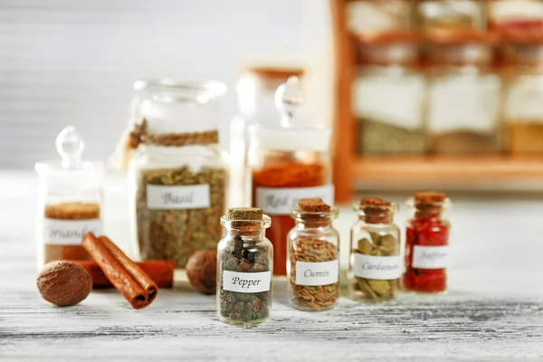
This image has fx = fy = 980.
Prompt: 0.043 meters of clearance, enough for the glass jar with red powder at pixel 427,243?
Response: yes

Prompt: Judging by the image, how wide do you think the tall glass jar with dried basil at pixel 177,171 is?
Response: ~0.051 meters

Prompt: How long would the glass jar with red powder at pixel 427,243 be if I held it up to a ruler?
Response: ~0.051 meters

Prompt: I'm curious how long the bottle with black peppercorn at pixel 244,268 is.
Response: ~0.054 meters

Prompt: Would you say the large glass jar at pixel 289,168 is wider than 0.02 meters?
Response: yes

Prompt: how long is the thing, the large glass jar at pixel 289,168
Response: ~0.104 meters

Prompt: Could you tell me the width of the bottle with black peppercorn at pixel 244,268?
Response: ~0.025 meters

